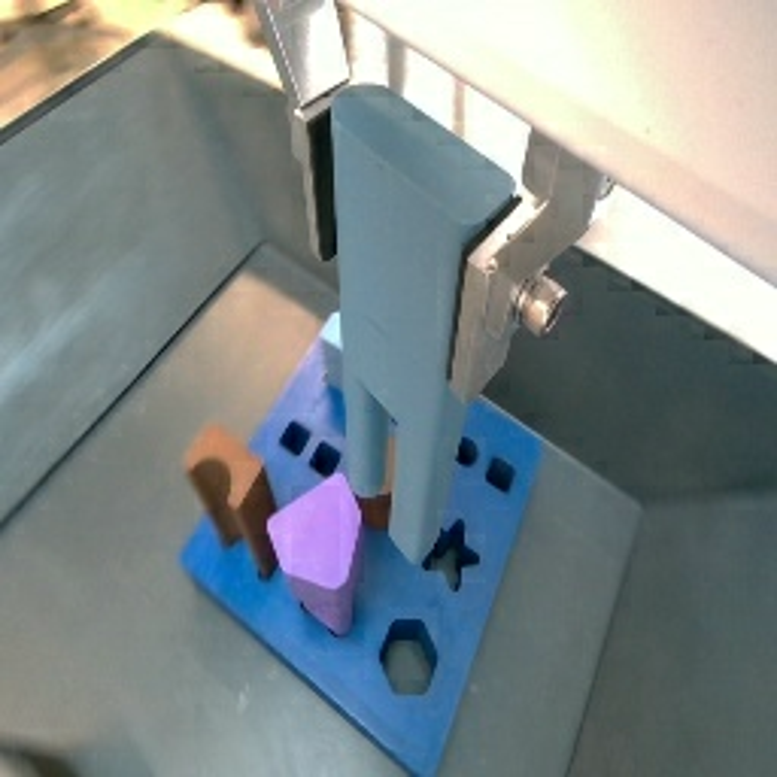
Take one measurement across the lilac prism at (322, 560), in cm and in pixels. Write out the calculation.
Physical size ≈ 4.5 cm
Opposite edges: (285, 577), (360, 544)
Size in pixels = √((360 − 285)² + (577 − 544)²) = 82 px
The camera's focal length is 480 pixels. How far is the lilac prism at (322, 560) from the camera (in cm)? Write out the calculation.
Depth = focal length × physical size / size in pixels = 480 × 4.5 / 82 = 26.3 cm
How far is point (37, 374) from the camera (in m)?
0.457
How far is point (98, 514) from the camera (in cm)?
44.6
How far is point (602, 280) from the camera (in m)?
0.393
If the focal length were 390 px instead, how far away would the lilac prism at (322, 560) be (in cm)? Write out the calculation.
Depth = focal length × physical size / size in pixels = 390 × 4.5 / 82 = 21.4 cm
